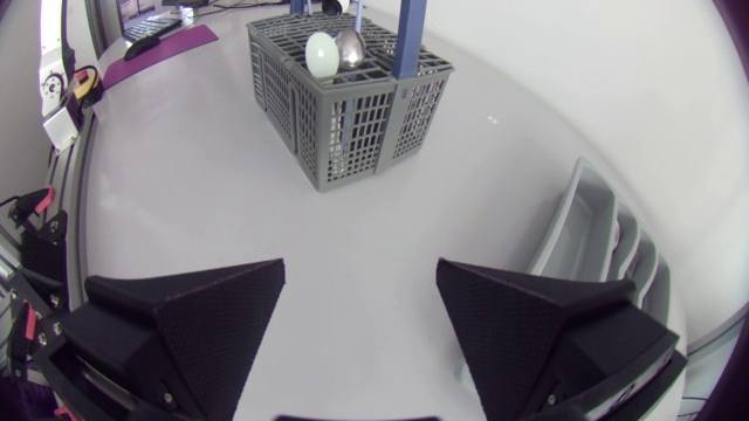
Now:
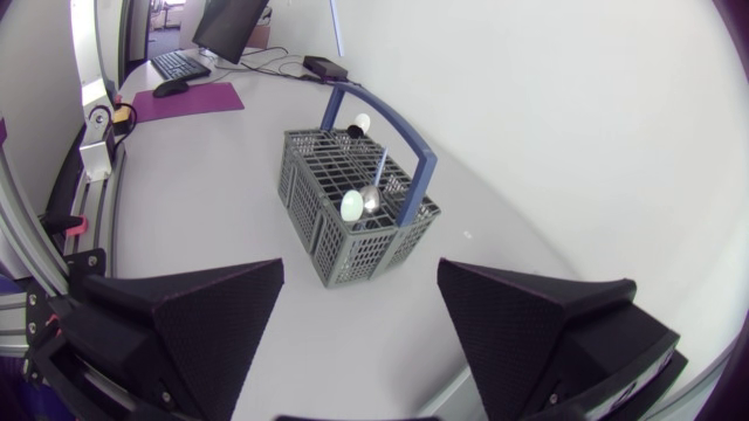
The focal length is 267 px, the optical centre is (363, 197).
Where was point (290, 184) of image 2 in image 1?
[261, 77]
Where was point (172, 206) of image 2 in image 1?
[140, 145]
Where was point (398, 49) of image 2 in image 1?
out of view
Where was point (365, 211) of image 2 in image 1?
[345, 64]
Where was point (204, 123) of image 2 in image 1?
[176, 63]
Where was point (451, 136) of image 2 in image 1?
[454, 28]
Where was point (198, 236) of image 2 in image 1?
[164, 166]
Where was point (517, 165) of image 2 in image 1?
[534, 49]
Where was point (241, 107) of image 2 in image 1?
[215, 38]
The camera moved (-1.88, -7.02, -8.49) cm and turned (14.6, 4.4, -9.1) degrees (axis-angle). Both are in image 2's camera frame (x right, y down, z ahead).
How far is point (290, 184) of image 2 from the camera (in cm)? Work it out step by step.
Match in image 1: (261, 77)
Lens distortion: too large to triangulate
Depth ≈ 39.0 cm
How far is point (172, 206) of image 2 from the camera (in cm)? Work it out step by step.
Match in image 1: (140, 145)
Lens distortion: too large to triangulate
Depth ≈ 34.8 cm
